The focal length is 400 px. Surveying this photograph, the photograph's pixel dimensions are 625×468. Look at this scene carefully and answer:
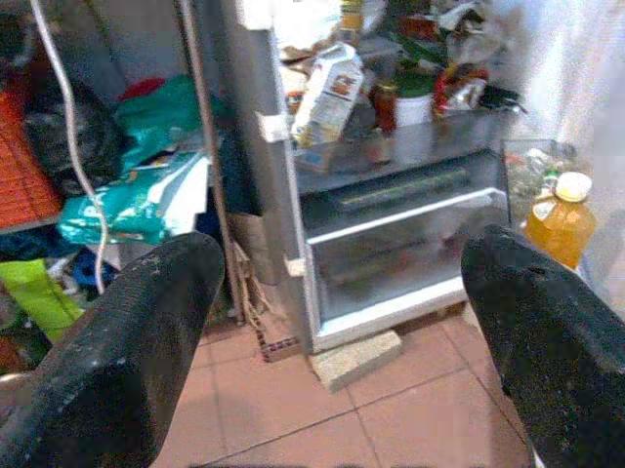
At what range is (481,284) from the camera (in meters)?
0.089

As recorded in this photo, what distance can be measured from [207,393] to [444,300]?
574 mm

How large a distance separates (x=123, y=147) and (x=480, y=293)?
0.750 meters

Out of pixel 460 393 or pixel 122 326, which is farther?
pixel 460 393

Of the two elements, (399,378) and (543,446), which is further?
(399,378)

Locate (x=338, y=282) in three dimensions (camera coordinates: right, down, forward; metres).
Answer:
(0.045, 0.099, 0.811)

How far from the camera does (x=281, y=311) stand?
963 millimetres

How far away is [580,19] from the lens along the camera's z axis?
590 millimetres

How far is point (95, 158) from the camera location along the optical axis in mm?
662

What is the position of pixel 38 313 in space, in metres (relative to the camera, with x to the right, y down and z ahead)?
(-0.552, 0.159, 0.789)

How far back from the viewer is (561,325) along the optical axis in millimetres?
63

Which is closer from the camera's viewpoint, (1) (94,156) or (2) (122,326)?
(2) (122,326)

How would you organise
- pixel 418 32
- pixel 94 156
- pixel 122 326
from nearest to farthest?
pixel 122 326
pixel 94 156
pixel 418 32

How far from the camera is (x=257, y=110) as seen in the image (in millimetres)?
540

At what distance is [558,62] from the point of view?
0.647m

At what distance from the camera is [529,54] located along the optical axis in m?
0.696

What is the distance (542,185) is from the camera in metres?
0.654

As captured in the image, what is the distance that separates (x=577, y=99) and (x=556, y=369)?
708mm

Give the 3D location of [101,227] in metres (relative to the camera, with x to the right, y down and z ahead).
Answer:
(-0.355, -0.010, 0.657)

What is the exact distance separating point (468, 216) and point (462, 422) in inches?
16.58

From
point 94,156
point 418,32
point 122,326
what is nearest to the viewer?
point 122,326

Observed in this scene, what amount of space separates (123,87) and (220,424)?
2.575ft

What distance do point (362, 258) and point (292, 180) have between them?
26.7 cm
